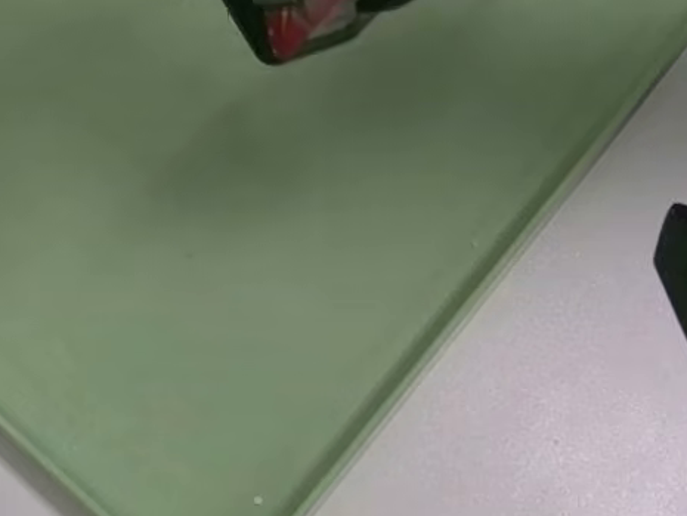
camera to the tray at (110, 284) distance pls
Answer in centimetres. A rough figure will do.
33 centimetres.
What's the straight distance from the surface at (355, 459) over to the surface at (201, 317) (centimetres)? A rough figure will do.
7 centimetres.
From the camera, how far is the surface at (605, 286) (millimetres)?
365 millimetres.
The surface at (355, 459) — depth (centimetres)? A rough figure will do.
32 centimetres.
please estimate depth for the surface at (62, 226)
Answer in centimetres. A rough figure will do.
34 centimetres.
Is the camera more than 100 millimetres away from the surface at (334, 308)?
Yes.
